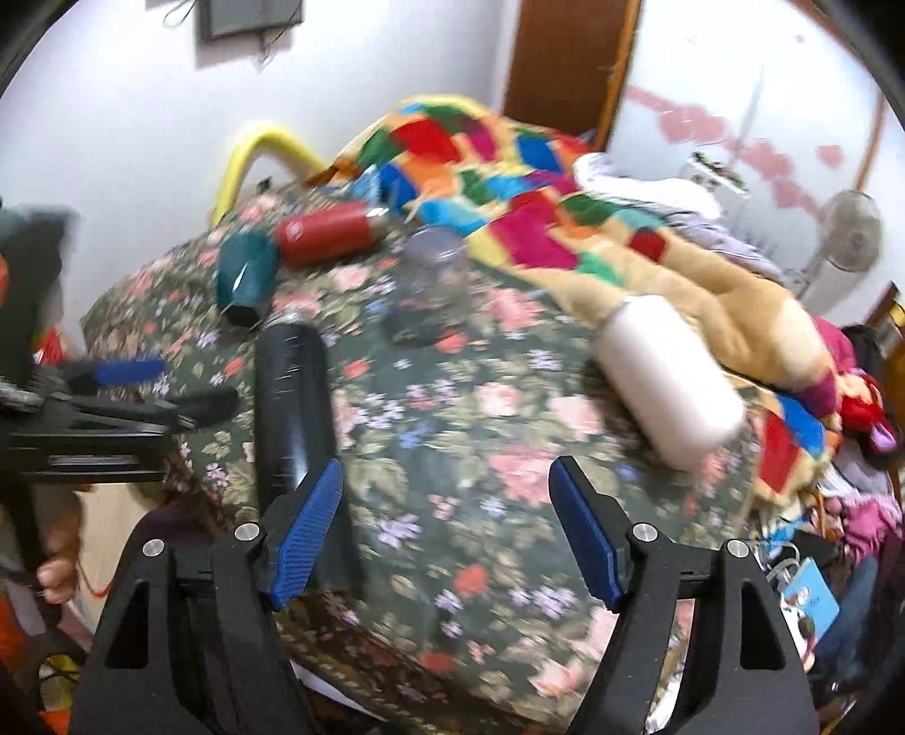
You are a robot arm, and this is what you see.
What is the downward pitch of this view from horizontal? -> 54 degrees
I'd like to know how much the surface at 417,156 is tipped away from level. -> 21 degrees
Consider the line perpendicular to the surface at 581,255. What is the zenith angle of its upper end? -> 7 degrees
